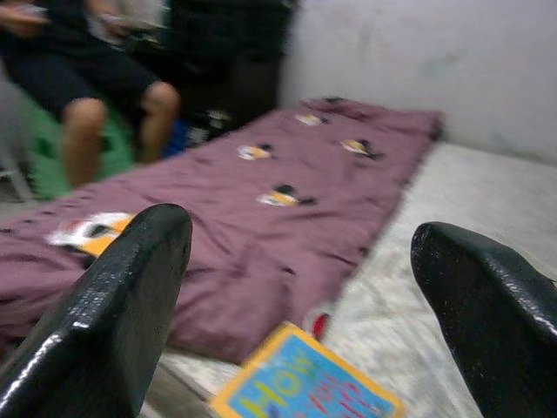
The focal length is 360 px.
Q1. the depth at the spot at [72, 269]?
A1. I'd say 605 millimetres.

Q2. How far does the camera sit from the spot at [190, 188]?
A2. 907 millimetres.

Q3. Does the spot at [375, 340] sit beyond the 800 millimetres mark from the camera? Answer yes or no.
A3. no

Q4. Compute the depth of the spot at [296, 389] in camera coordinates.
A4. Around 451 millimetres.

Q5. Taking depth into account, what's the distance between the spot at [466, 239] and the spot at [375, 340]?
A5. I'd say 514 millimetres.

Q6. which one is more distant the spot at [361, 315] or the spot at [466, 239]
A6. The spot at [361, 315] is further away.

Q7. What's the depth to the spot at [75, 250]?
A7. I'd estimate 665 millimetres.

